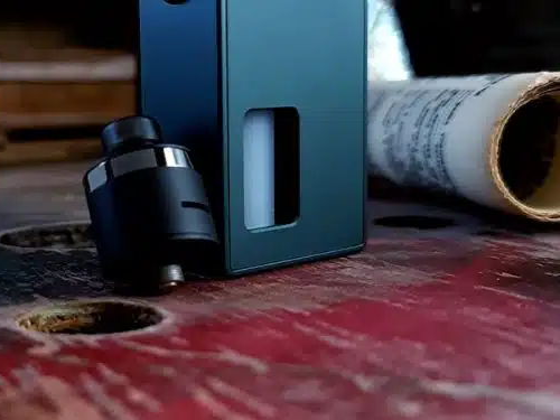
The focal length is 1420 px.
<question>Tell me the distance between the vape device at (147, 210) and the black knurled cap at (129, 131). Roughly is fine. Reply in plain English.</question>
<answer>It's about 2 cm.</answer>
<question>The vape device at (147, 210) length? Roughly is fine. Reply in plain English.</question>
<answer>It's 4 cm long.</answer>
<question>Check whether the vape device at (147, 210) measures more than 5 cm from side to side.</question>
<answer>No</answer>
